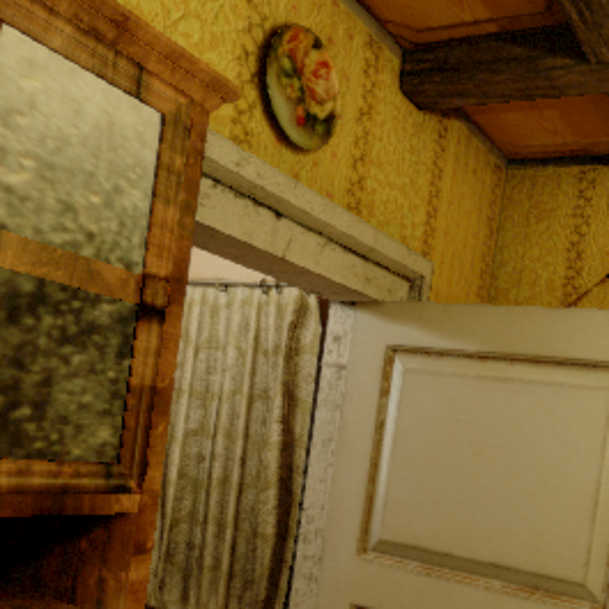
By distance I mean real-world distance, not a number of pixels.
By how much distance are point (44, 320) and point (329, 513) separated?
154cm

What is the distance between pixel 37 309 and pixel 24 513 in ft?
0.88

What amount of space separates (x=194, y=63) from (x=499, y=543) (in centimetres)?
147

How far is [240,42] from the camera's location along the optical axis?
6.57ft

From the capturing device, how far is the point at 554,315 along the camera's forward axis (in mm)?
2055

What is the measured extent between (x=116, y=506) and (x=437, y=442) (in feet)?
4.19

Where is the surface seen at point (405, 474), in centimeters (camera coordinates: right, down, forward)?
(32, 53, 224)

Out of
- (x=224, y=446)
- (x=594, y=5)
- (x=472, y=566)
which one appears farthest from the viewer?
(x=224, y=446)

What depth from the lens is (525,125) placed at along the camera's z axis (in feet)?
9.46

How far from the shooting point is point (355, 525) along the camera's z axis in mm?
2310

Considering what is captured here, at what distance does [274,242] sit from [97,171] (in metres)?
0.94

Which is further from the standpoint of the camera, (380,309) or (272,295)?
(272,295)

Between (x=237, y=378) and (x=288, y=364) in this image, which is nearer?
(x=288, y=364)

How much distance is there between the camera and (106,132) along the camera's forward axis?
3.74ft

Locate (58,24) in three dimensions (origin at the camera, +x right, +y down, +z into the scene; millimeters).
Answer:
(-287, -327, 1082)

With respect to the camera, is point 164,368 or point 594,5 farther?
point 594,5

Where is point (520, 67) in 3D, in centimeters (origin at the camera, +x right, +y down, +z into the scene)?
(66, -68, 229)

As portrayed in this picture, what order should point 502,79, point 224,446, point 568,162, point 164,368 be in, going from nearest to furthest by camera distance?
point 164,368 → point 502,79 → point 568,162 → point 224,446

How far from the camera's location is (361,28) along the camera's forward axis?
2.39 m

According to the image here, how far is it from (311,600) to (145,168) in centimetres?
170

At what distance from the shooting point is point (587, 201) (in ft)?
9.74

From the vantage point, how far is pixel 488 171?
310 centimetres

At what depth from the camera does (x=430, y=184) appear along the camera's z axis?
8.98ft
